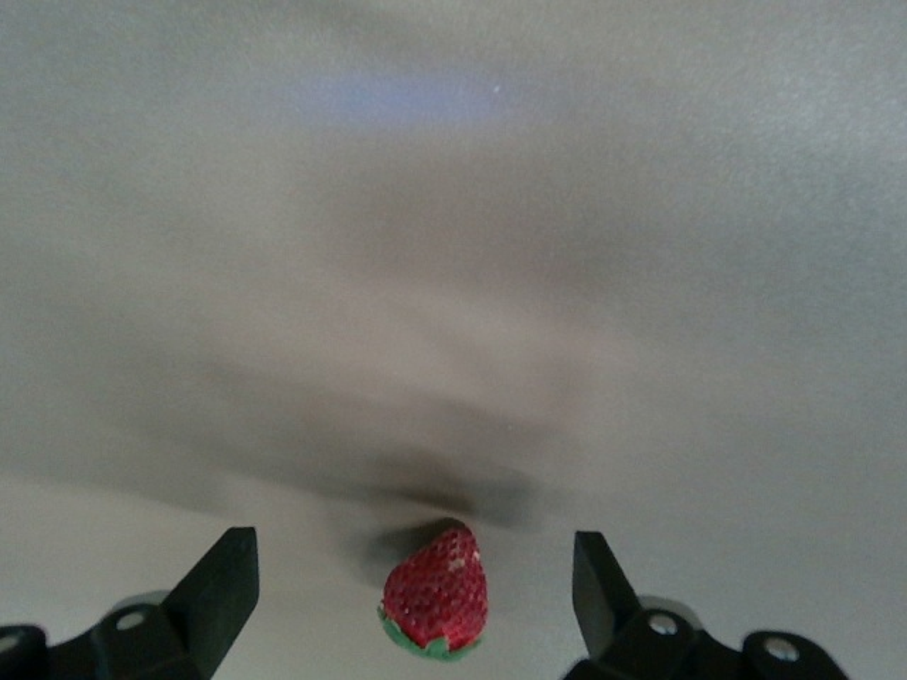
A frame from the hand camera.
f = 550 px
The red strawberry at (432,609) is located 19mm from the end effector's fingertips.
